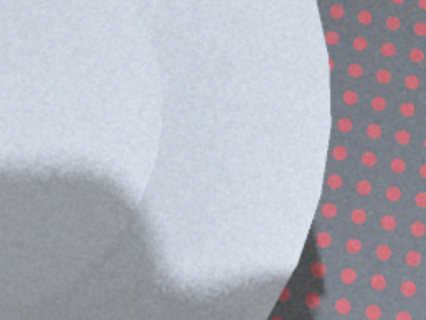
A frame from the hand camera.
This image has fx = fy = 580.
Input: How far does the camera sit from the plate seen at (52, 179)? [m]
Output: about 0.177 m
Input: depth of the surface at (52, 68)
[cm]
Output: about 18.6 cm
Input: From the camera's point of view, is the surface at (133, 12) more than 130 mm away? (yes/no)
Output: yes
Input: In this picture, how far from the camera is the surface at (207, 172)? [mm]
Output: about 172 mm
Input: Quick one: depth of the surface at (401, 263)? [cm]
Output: about 17.4 cm
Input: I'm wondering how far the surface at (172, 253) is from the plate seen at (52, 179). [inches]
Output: about 1.7 in
